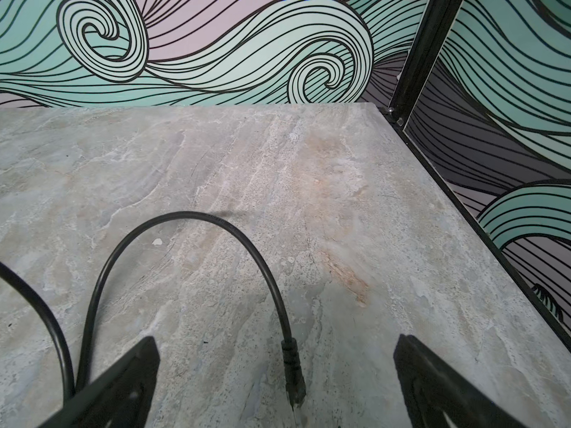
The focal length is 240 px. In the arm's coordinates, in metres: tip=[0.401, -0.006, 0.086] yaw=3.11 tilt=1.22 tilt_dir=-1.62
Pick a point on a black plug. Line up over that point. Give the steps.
Black plug: at (296, 398)
Going straight down, the gripper lands at: (265, 389)
Offset right in the picture: about 0.017 m
Offset up in the picture: about -0.006 m
Picture right, in the arm's axes = (cos(yaw), sin(yaw)) = (cos(3.11), sin(3.11)) = (-1.000, 0.032)
Picture up, in the arm's axes = (-sin(yaw), cos(yaw)) = (-0.032, -1.000)
Move = offset right * picture right + offset up * picture up = 0.017 * (-1.000, 0.032) + (-0.006) * (-0.032, -1.000) = (-0.017, 0.007) m
New position = tip + move = (0.401, -0.006) + (-0.017, 0.007) = (0.384, 0.001) m
Length of the move = sqrt((-0.017)^2 + 0.007^2) = 0.018 m
Already lined up (within 0.02 m)? 0.018 < 0.02, so yes
